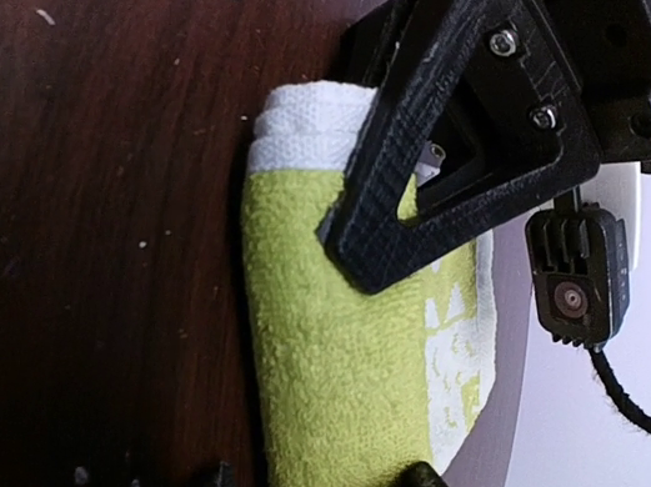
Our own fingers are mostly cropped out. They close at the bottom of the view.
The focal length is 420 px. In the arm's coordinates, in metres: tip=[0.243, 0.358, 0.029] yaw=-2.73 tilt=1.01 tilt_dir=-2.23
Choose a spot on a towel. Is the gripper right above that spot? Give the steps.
Towel: at (375, 383)
Going straight down, the gripper lands at: (320, 483)
Offset right in the image ≈ 0.007 m
Offset up in the image ≈ 0.025 m
Image right, in the arm's axes = (cos(yaw), sin(yaw)) = (cos(-2.73), sin(-2.73)) = (-0.916, -0.400)
Image up, in the arm's axes = (-sin(yaw), cos(yaw)) = (0.400, -0.916)
Move = offset right · image right + offset up · image up = 0.007 · (-0.916, -0.400) + 0.025 · (0.400, -0.916) = (0.004, -0.026) m
Target = tip + move = (0.243, 0.358) + (0.004, -0.026) = (0.247, 0.332) m
Distance to move = √(0.004² + (-0.026)²) = 0.026 m
Lined up (within 0.02 m)? 0.026 ≥ 0.02, so no
